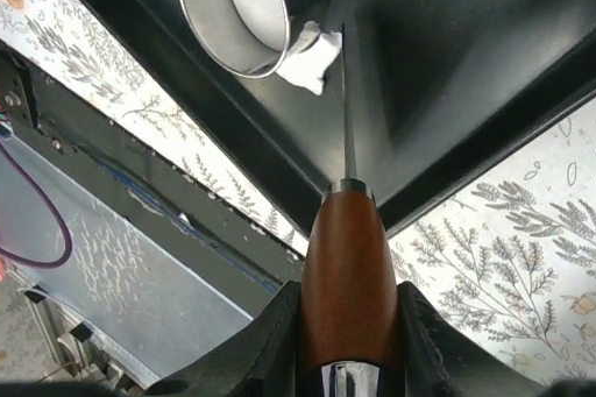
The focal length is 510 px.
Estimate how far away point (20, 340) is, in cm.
200.9
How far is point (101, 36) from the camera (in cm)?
36.7
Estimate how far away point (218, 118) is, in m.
0.327
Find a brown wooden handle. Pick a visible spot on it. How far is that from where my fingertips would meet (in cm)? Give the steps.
Where the fingertips would meet: pixel (350, 289), depth: about 14.9 cm
Brown wooden handle: pixel (349, 303), depth: about 12.0 cm
Ahead = object depth - fingertip depth = 12.0 - 14.9 = -2.9 cm
Right of the fingertips: about 0.0 cm
Down from the fingertips: about 0.0 cm
Distance = sqrt(ahead^2 + right^2 + down^2) = sqrt((-2.9)^2 + 0.0^2 + 0.0^2) = 2.9 cm
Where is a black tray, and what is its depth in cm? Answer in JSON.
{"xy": [517, 22], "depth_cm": 21.0}
